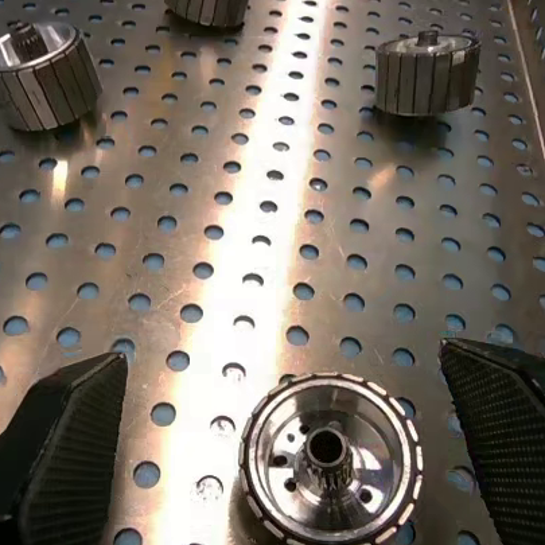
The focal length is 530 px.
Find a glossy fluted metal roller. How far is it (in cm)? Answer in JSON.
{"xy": [39, 73], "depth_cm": 17.0}
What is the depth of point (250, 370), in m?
0.14
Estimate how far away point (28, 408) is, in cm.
7.5
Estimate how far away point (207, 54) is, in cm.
21.9
